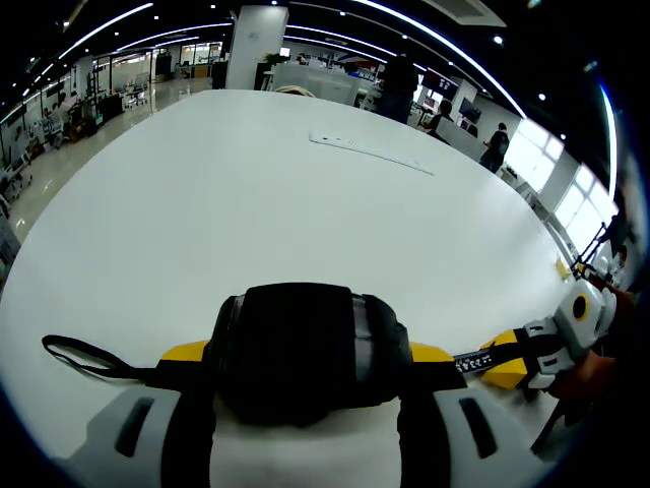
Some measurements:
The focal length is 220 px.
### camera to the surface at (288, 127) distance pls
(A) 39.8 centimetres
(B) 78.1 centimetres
(A) 39.8 centimetres

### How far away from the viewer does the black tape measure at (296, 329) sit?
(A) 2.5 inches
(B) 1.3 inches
(A) 2.5 inches

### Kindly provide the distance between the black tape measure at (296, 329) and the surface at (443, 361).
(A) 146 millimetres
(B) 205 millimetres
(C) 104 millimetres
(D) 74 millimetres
(D) 74 millimetres

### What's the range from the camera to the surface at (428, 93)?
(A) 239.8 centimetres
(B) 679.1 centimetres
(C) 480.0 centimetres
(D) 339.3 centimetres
(A) 239.8 centimetres

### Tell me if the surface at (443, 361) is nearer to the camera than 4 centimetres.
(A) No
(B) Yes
(A) No

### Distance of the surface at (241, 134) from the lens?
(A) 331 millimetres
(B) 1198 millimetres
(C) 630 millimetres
(A) 331 millimetres

